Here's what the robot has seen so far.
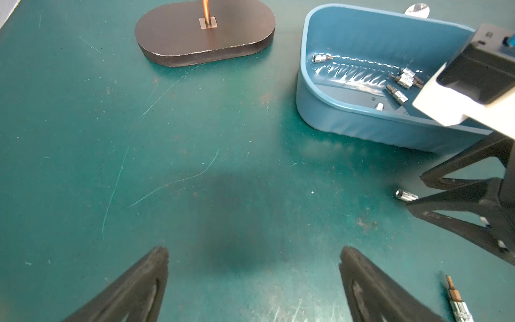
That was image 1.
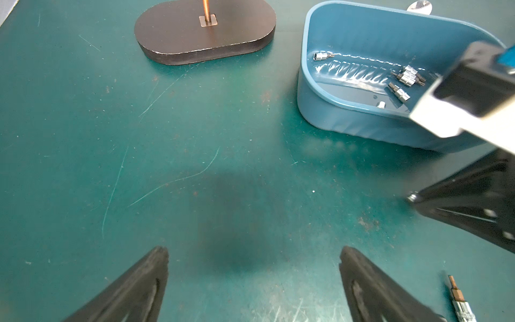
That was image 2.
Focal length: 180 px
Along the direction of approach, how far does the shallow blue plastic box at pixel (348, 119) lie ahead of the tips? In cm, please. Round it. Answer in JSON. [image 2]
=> {"answer_cm": 12}
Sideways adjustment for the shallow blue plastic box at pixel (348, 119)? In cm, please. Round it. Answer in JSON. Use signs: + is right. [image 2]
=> {"right_cm": 10}
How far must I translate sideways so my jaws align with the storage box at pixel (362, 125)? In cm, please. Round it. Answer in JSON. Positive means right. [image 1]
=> {"right_cm": 12}
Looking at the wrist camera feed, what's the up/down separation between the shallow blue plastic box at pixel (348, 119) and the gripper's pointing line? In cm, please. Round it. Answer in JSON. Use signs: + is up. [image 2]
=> {"up_cm": 3}
